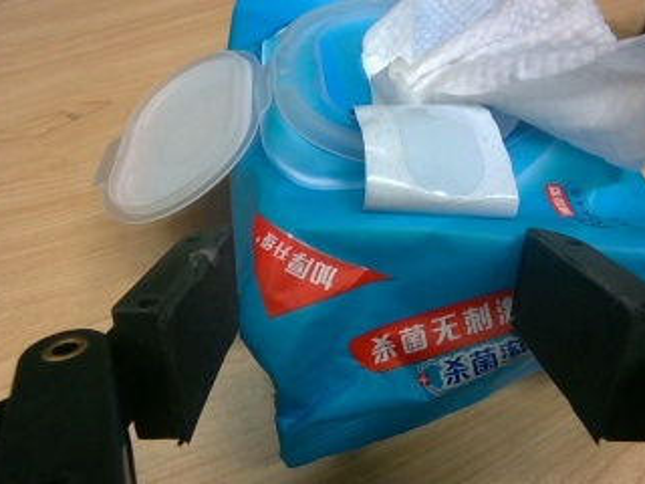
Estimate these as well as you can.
which of point (400,174) and point (164,130) does the camera see from farther away
Answer:
point (164,130)
which of point (93,317) and point (400,255) does the camera see from farther away
Answer:
point (93,317)
which of point (383,117) and point (121,291) does the camera see from farther away
Answer:
point (121,291)
